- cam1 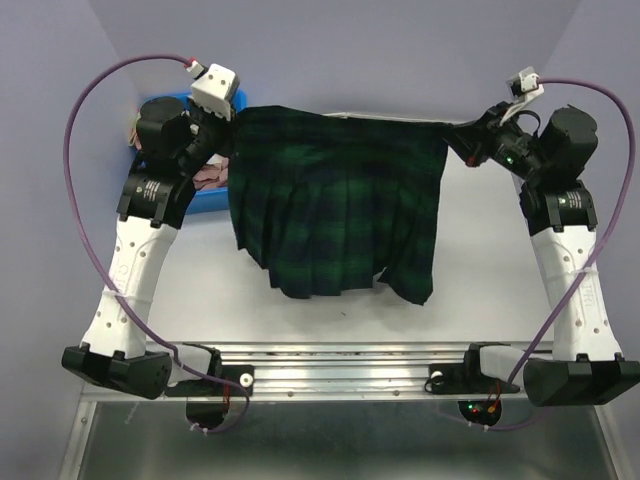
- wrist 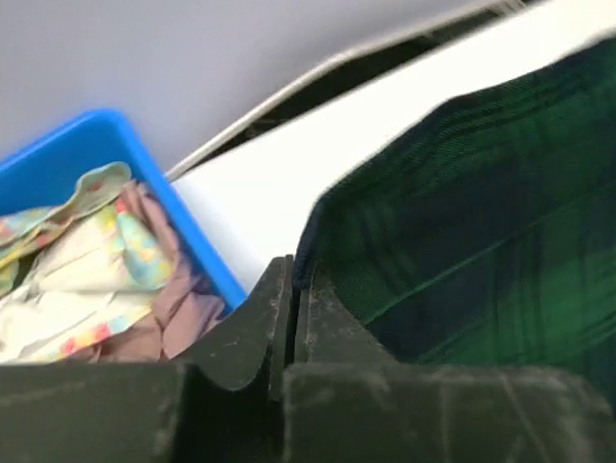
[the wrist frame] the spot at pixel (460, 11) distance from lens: 77.2 cm
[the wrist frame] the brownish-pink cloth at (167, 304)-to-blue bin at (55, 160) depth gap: 8.6 cm
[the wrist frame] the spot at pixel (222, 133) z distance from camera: 73.9 cm
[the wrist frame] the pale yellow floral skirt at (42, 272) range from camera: 56.7 cm
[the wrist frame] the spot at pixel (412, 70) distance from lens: 73.0 cm
